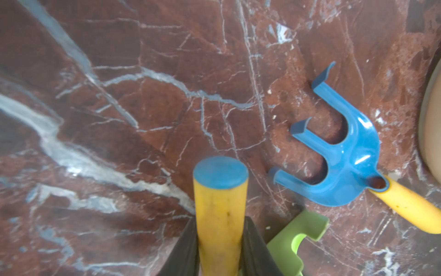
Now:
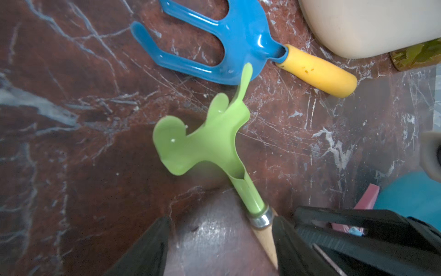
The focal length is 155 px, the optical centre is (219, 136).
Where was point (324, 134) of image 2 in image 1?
[384, 253]
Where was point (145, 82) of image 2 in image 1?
[253, 188]
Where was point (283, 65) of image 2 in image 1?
[377, 194]
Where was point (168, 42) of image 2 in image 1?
[282, 156]
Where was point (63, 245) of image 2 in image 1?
out of view
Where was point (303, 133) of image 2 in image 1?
[363, 249]
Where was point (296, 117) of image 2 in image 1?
[363, 233]
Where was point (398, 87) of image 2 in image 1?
out of view
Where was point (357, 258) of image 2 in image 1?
out of view
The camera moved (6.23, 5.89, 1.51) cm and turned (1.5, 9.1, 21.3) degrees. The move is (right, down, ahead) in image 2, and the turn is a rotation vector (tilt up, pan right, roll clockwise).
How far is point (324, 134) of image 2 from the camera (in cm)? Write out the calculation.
In image 1: (384, 253)
Lens distortion: small, but non-square pixels can throw off triangulation
Depth ≈ 18.2 cm
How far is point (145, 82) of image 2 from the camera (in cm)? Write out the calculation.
In image 1: (253, 188)
Lens distortion: small
Corrected for the turn = (253, 188) rotated by (-1.5, -9.1, -21.3) degrees = (245, 180)
Disparity in x = 245 − 145 = 100 px
Pixels from centre = 245 − 219 = 26 px
Depth = (focal length × move right − pixels from centre × move ahead) ÷ disparity = (155 × 6.23 − 26 × 1.51) ÷ 100 = (965.65 − 39.26) ÷ 100 = 926.39 ÷ 100 = 9.3 cm
